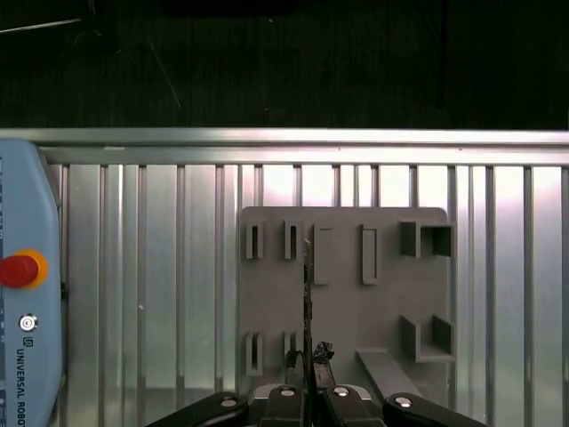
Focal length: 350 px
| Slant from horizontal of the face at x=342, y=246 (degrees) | 1 |
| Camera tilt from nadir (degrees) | 2 |
